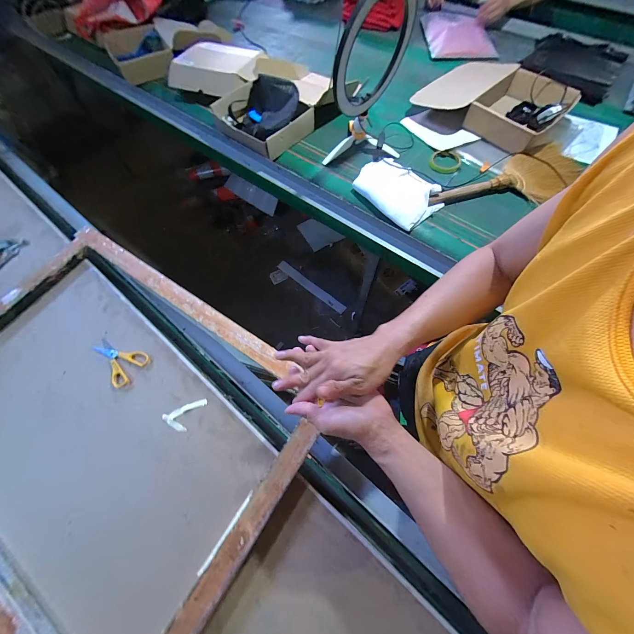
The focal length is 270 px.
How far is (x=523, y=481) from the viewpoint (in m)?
0.199

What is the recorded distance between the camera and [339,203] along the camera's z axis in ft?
2.485

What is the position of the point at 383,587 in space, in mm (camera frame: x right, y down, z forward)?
(97, 395, 393)

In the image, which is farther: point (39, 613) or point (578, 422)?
point (39, 613)

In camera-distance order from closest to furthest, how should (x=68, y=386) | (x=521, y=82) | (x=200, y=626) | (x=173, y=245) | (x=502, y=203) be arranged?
(x=200, y=626), (x=68, y=386), (x=502, y=203), (x=521, y=82), (x=173, y=245)

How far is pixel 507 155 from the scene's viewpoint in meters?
0.780

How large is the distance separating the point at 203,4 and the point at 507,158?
1.336 m

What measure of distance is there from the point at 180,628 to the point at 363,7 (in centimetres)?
109.1

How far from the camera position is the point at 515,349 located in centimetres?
26.8

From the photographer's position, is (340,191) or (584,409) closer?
(584,409)

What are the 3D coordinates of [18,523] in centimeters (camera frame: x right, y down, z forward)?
(-47.1, 32.5, 42.4)

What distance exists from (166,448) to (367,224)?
0.674 meters

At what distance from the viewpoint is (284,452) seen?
1.444ft

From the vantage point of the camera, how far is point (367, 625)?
0.381m

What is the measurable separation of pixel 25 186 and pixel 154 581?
1.020 meters

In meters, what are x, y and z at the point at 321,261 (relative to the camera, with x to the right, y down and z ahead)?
(0.027, -0.339, 1.648)

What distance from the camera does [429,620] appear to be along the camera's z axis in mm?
376

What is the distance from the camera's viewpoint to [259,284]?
1622 mm

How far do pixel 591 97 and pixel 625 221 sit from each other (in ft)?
4.011

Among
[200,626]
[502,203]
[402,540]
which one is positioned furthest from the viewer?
[502,203]

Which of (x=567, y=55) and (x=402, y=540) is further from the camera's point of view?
(x=567, y=55)

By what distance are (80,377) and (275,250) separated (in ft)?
4.596

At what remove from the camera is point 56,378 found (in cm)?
52.7
